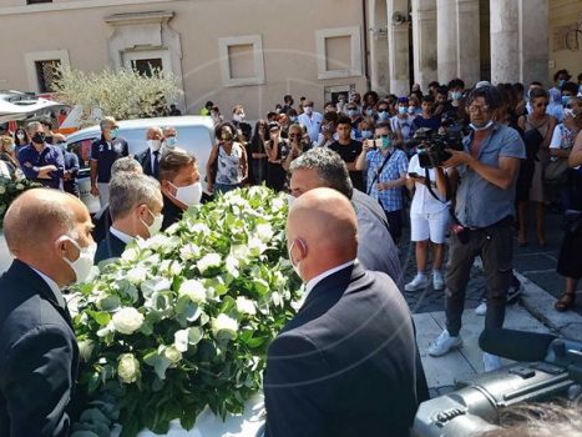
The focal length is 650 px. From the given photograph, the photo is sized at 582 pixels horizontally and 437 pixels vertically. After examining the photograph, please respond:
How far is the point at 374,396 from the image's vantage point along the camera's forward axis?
1.87 meters

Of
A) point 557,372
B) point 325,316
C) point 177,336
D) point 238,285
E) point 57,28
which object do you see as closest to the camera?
point 557,372

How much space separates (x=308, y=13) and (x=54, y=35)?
10.4 metres

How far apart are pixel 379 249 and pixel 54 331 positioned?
169 centimetres

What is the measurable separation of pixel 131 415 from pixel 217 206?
2.53 meters

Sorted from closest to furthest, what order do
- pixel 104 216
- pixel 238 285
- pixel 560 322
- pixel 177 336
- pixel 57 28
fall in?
pixel 177 336 → pixel 238 285 → pixel 104 216 → pixel 560 322 → pixel 57 28

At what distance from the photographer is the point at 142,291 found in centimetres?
261

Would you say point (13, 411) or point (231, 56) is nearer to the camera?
point (13, 411)

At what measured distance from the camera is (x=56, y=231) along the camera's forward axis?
2284 mm

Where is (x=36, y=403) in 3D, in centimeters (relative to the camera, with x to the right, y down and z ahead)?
(-76, 55, 193)

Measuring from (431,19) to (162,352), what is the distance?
16257 mm

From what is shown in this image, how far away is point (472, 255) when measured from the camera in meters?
4.55

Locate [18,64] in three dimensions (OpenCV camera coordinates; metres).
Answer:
(-11.21, -6.32, 26.59)

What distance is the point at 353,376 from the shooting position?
1.82 m

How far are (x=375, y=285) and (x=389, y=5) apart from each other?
20.2m

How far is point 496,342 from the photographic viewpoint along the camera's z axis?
155 centimetres

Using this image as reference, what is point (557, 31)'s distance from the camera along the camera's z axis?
20.1 metres

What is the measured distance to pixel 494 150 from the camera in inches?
174

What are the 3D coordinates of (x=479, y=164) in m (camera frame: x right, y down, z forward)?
(1.23, -0.36, 4.32)

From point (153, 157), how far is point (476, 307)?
13.5 feet

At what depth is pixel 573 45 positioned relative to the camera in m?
18.6

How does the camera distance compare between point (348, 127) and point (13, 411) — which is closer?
point (13, 411)
